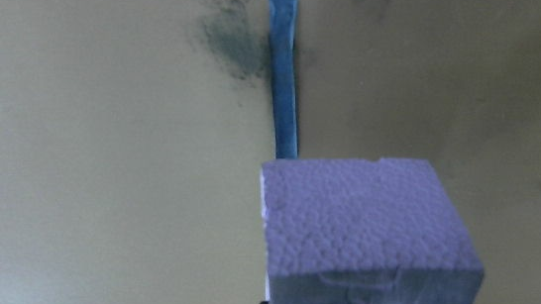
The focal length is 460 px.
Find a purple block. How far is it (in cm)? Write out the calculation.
Location: (375, 267)
Edge pixels: (270, 280), (482, 275)
Apparent span = sqrt((482 - 270)^2 + (280 - 275)^2) = 212 px
Actual span ≈ 5.4 cm
Depth = focal length * actual span / apparent span = 460 * 5.4 / 212 = 11.7 cm
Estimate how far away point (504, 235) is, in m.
0.22
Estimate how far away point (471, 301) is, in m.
0.12
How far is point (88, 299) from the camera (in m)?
0.23
